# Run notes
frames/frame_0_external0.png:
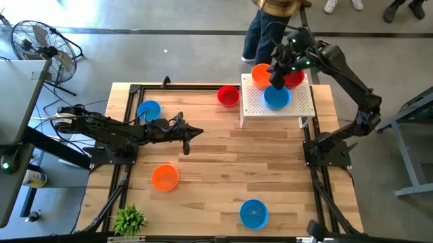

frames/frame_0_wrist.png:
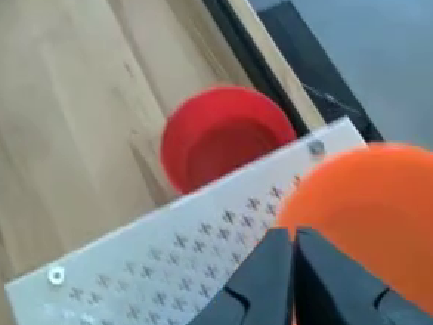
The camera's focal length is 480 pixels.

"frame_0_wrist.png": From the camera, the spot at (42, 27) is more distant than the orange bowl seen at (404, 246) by 11.5 in.
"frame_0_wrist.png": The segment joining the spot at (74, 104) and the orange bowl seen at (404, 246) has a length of 14.3 in.
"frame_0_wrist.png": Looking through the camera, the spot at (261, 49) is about 19.5 in away.
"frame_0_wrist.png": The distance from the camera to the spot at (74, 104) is 19.5 in.
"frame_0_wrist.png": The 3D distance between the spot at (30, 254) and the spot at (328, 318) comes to 16.4 in.
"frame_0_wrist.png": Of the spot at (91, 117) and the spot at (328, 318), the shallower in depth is the spot at (328, 318).
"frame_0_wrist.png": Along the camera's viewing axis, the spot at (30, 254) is 17.4 in out.
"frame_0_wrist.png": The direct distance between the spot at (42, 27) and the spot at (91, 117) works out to 5.0 in.
